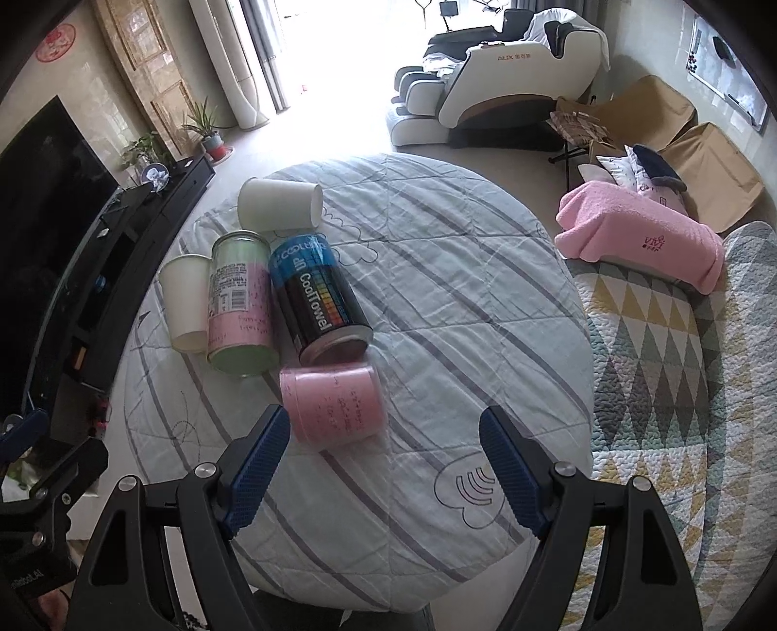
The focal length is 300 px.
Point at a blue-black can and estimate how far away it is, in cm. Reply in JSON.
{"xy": [330, 329], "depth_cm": 21.5}
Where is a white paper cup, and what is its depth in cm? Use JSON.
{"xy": [184, 277], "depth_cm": 25.5}
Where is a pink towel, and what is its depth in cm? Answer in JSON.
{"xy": [605, 220], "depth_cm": 53.8}
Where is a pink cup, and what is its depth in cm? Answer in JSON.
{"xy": [333, 406], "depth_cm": 19.5}
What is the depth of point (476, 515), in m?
0.199
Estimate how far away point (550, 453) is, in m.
0.213
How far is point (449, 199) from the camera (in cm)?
33.6
